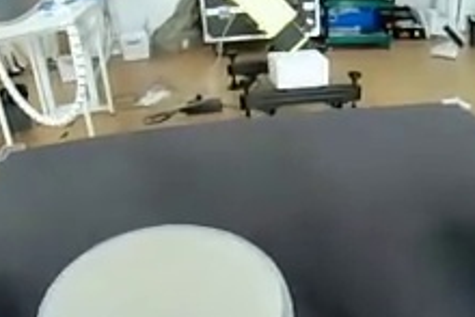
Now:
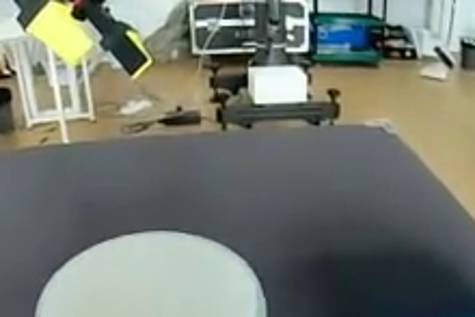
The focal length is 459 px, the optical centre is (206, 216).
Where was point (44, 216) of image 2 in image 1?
[165, 201]
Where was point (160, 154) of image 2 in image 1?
[261, 134]
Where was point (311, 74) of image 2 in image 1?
[329, 57]
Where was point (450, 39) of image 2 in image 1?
[458, 18]
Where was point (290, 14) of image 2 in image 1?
out of view
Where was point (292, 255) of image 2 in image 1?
[428, 225]
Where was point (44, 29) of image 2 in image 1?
out of view
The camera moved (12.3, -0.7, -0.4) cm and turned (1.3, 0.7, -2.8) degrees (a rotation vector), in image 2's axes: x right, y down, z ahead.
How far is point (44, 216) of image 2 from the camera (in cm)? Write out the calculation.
In image 1: (165, 201)
Lens distortion: too large to triangulate
Depth: about 45.8 cm
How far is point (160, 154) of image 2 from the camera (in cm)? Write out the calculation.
In image 1: (261, 134)
Lens distortion: small
Without the rotation = (261, 134) rotated by (-1.3, -0.7, 2.8) degrees = (259, 147)
Disparity in x = 259 - 160 = 99 px
Pixels from centre = 259 - 206 = 53 px
Depth = (focal length * move right - pixels from centre * move ahead) / disparity = (459 * 12.3 - 53 * (-0.4)) / 99 = (5645.7 - (-21.2)) / 99 = 5666.9 / 99 = 57.2 cm
